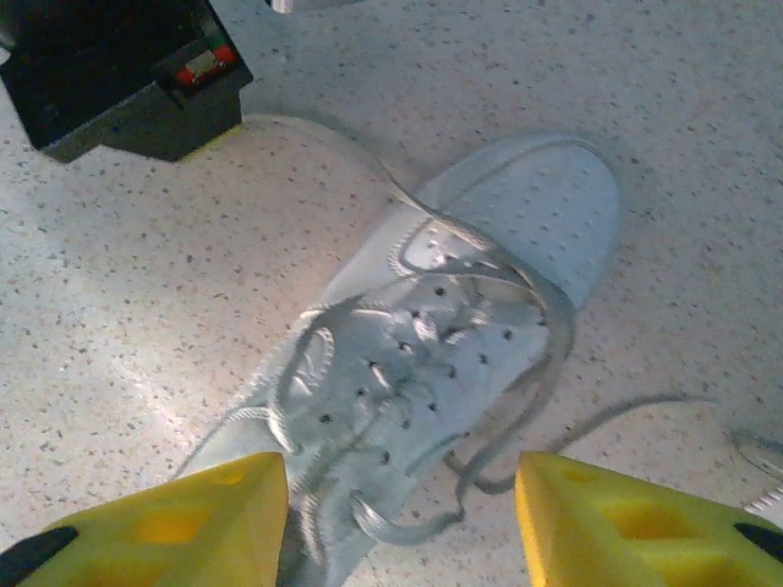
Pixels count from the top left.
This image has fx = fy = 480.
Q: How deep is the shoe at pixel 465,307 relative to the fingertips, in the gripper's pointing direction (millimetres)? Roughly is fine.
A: 86
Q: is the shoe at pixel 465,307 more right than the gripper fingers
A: Yes.
